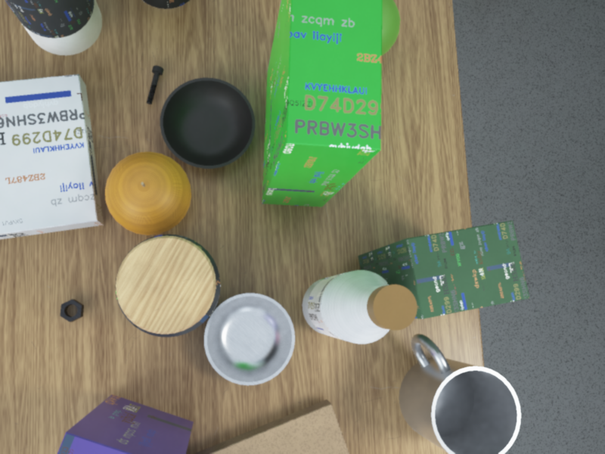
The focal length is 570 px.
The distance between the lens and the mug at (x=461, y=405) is 60.7 centimeters.
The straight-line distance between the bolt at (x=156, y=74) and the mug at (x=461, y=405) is 47.4 centimeters.
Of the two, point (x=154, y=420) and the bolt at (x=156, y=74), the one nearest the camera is point (x=154, y=420).
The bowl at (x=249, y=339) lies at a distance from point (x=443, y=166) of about 28.6 centimeters.
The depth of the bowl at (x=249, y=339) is 58.6 centimeters.
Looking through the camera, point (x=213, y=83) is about 59.8 centimeters away.
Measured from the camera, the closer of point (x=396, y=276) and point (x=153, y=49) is point (x=396, y=276).
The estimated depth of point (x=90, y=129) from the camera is 58.8 centimeters.
